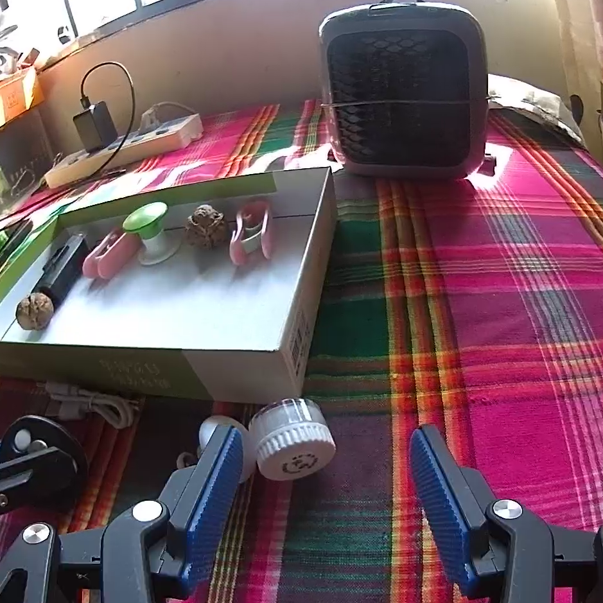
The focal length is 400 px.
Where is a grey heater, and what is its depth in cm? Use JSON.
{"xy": [406, 96], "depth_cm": 22.0}
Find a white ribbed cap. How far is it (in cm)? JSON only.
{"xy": [294, 449], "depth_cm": 12.0}
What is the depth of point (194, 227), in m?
0.22
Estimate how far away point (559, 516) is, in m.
0.11
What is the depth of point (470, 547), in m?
0.07
